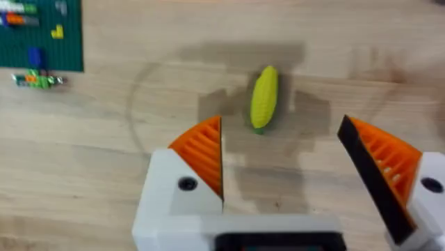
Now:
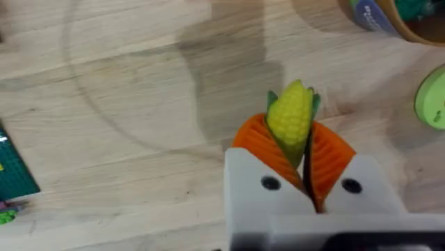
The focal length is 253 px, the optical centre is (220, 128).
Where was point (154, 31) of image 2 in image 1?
out of view
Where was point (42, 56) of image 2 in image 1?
out of view
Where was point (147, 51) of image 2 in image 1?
out of view
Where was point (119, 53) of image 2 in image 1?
out of view
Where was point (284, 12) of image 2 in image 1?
out of view
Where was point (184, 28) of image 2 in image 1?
out of view
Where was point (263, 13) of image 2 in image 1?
out of view
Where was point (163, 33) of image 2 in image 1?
out of view
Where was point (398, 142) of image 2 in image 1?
out of view
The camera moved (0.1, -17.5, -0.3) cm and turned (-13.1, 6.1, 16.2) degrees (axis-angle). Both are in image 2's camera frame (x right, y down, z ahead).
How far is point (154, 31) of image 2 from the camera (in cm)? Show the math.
Same point in image 1: out of view, so can't triangulate
Depth by eye ≈ 26.5 cm
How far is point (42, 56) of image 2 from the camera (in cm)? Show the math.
Same point in image 1: out of view, so can't triangulate
Depth by eye ≈ 26.4 cm
